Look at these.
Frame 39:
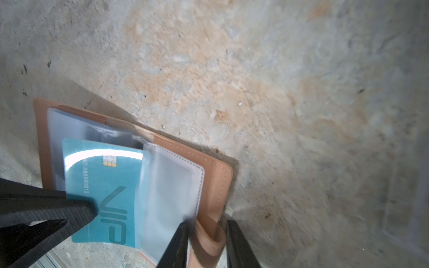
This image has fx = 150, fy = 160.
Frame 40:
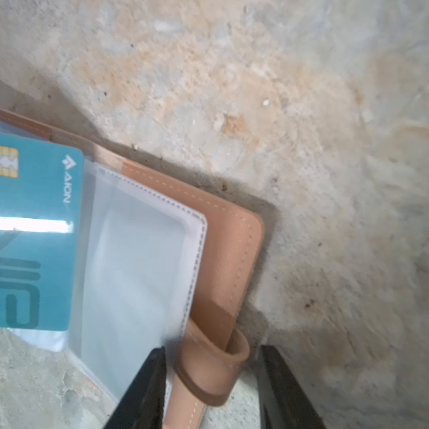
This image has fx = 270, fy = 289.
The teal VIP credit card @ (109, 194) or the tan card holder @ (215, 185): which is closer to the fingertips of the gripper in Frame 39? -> The tan card holder.
